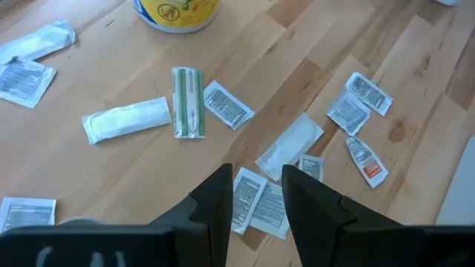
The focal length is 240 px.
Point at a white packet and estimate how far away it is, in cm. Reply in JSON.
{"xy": [121, 121], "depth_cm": 26.1}
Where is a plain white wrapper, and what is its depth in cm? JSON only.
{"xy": [304, 132], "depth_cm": 28.8}
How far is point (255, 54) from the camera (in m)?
0.311
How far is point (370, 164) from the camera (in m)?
0.289
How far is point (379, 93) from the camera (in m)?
0.320
